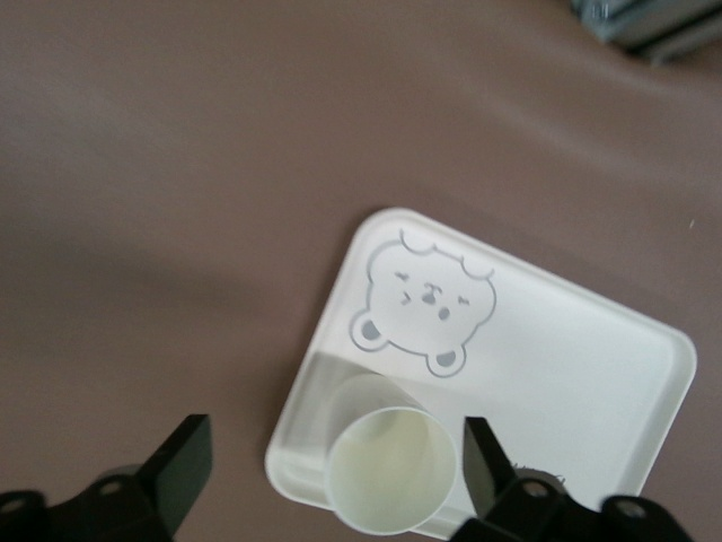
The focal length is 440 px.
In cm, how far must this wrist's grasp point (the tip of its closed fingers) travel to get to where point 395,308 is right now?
15.5

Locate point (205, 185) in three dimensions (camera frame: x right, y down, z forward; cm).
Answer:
(-10.3, -5.8, 28.2)

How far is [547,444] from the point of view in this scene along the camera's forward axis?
34.9 centimetres

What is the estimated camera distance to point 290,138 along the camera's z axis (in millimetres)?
287

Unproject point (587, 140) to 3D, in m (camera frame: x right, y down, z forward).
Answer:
(0.167, -0.101, 0.325)

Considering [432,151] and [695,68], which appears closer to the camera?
[432,151]

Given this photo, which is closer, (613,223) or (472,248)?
(472,248)

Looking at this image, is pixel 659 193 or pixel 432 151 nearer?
pixel 432 151

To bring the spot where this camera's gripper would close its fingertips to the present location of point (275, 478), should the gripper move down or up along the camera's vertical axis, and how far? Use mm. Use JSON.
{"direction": "down", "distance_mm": 78}

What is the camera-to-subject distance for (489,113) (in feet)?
1.01

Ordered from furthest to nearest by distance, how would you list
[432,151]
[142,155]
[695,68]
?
[695,68], [432,151], [142,155]

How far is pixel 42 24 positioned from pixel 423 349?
1.027 ft

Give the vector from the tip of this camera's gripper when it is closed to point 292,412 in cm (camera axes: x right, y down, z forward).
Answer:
(-4.0, 3.3, 14.1)

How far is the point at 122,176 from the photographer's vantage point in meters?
0.27

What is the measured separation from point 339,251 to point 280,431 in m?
0.13

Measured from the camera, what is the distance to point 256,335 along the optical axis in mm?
300

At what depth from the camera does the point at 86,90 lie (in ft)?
0.86

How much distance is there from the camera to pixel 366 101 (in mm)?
293

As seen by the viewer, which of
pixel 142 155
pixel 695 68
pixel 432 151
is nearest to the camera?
pixel 142 155

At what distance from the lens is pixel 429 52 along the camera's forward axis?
0.30 meters

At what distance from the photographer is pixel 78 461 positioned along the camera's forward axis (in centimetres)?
28.9

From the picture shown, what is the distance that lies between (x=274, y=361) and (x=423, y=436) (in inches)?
4.51

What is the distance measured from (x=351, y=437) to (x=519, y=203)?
0.21m

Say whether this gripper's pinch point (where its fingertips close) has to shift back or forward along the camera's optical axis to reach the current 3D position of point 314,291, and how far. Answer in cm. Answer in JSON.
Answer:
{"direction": "forward", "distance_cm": 13.9}

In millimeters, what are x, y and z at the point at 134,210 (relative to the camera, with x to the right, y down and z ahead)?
(-146, -41, 276)

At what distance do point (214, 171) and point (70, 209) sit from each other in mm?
91

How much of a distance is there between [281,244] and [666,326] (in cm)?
31.4
